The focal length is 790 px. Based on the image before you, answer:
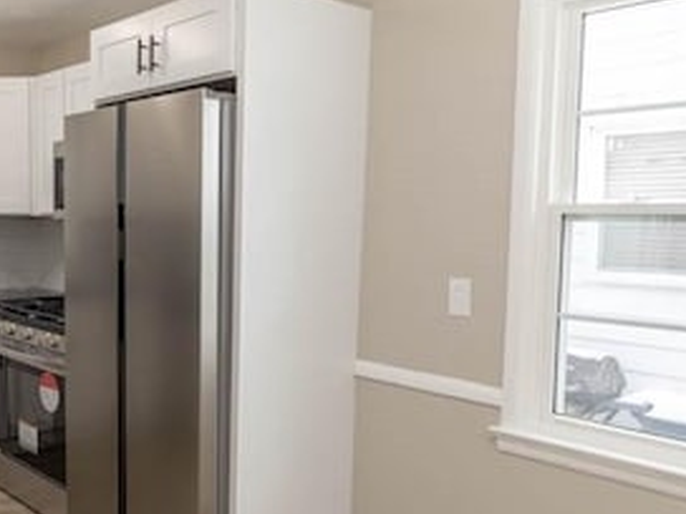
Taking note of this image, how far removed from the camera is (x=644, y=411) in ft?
8.19

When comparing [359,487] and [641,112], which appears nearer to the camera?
[641,112]

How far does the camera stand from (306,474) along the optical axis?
9.54 feet

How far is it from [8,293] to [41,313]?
1.19 m

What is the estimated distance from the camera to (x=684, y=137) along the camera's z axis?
243 centimetres

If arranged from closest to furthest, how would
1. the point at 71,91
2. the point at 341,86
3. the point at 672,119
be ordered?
the point at 672,119, the point at 341,86, the point at 71,91

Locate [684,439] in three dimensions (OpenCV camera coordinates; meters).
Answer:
(0.95, 0.52, 2.41)

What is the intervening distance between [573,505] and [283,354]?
1.03m

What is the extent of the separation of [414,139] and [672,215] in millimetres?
871

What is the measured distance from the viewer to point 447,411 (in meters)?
2.81

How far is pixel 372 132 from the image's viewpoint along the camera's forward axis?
3022 mm

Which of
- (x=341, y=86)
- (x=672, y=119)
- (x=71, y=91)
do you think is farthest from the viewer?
(x=71, y=91)

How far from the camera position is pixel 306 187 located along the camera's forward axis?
9.26 feet

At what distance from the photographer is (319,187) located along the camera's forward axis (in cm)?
287

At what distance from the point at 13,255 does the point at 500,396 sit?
133 inches

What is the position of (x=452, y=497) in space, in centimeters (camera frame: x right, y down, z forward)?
(36, 84, 280)

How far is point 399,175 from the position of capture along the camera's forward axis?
2.94 m

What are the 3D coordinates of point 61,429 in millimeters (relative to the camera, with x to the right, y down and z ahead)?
(-1258, 773, 3336)

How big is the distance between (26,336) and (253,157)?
172 centimetres

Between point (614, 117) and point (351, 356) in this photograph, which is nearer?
point (614, 117)

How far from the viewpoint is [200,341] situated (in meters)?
2.58

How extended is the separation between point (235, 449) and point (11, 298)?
2177 millimetres

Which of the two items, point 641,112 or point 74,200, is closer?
point 641,112
